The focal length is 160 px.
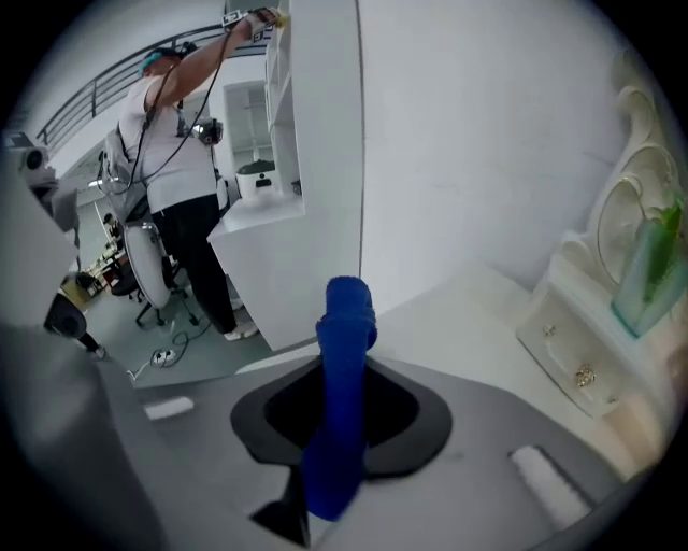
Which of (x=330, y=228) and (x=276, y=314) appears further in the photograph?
(x=276, y=314)

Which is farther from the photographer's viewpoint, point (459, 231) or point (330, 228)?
point (330, 228)

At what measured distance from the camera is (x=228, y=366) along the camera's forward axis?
0.810 m

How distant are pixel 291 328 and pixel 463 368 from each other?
0.890 meters

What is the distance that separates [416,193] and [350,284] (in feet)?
1.382

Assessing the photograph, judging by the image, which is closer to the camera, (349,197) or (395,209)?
(395,209)

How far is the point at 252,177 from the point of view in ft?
4.425

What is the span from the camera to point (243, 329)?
3.141 ft

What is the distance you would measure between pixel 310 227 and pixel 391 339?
21.54 inches

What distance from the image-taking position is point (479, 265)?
268 mm

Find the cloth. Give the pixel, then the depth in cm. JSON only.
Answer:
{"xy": [341, 377], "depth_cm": 7.8}

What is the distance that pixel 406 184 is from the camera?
420 mm

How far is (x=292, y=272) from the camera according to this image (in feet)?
2.261

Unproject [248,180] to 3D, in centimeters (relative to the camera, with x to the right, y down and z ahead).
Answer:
(-95.4, -94.9, 136.1)

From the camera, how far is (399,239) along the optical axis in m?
0.521

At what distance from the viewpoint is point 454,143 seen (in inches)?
9.94

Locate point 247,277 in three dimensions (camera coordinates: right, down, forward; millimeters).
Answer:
(-393, 9, 608)

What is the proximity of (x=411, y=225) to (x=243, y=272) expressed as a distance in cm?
63.3
